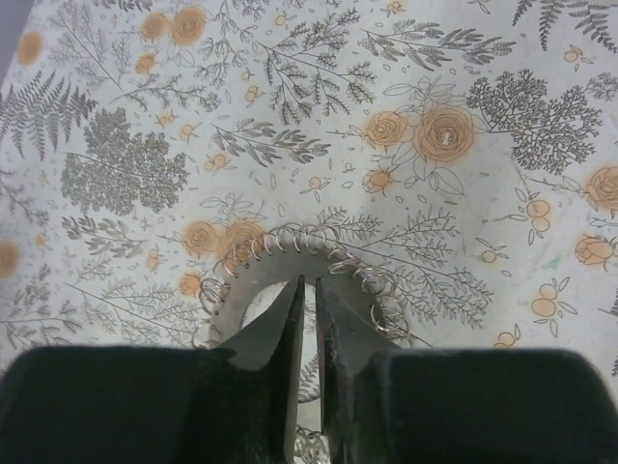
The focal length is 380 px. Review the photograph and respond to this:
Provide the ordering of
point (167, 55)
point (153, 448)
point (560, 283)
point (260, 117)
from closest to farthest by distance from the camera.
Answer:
point (153, 448) → point (560, 283) → point (260, 117) → point (167, 55)

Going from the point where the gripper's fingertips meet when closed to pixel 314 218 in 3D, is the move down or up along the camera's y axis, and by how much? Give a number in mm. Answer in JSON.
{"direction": "up", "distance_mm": 32}

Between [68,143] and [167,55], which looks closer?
[167,55]

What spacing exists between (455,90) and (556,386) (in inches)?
10.64

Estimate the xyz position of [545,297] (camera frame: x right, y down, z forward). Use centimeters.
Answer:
(14.2, 3.7, 22.9)

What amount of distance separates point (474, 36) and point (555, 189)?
4.80 inches

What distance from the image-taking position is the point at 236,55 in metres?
0.33

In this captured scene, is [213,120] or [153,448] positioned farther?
[213,120]

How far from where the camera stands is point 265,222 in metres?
0.30

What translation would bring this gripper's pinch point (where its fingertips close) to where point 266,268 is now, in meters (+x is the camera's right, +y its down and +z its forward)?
(-0.035, 0.006, 0.142)

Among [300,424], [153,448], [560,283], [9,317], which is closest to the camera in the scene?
[153,448]

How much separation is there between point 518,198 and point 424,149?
0.07m

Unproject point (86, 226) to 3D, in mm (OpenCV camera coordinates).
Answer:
(-217, -9, 360)

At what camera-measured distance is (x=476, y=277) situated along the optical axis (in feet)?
0.80

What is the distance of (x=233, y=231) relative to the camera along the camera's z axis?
30.6 cm

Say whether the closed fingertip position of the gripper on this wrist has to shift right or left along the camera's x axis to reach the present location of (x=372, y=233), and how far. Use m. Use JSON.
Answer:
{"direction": "right", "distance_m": 0.043}

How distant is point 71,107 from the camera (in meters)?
0.39

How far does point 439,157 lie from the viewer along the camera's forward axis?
0.26 m

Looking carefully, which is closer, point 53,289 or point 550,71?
point 550,71

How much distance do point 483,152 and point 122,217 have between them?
0.31 metres

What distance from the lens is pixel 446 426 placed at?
0.03 metres

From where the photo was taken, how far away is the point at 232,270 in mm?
301

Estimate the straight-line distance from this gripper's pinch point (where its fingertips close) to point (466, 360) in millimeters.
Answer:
117

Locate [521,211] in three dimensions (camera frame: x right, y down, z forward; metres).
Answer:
(0.134, -0.016, 0.239)

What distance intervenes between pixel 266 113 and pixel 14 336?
13.14 inches

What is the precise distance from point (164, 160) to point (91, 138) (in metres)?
0.10

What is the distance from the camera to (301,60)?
0.31 metres
